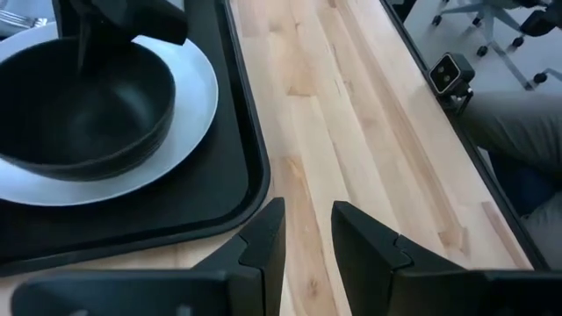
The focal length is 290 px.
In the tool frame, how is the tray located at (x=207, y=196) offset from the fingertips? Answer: 88 mm to the left, 79 mm down, 165 mm forward
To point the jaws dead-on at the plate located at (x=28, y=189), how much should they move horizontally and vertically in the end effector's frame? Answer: 243 mm to the left, 57 mm down
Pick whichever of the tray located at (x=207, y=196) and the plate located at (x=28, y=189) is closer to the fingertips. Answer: the tray
